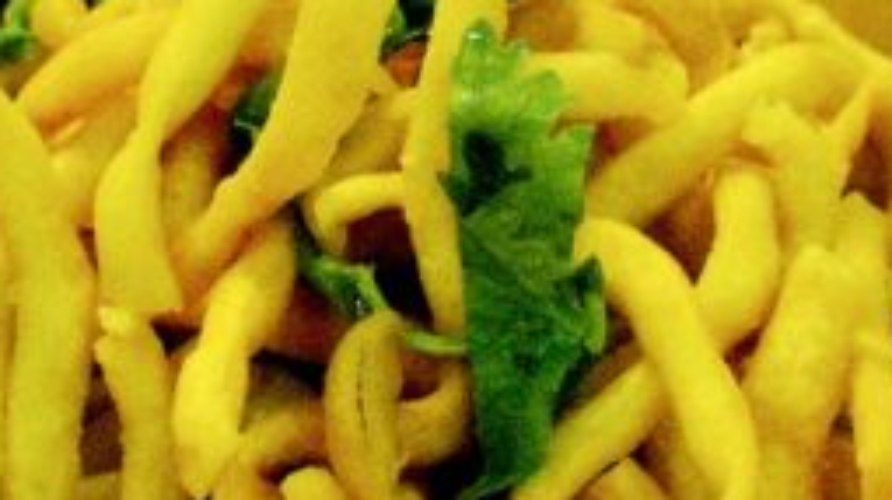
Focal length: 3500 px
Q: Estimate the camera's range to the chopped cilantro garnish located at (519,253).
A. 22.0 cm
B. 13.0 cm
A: A
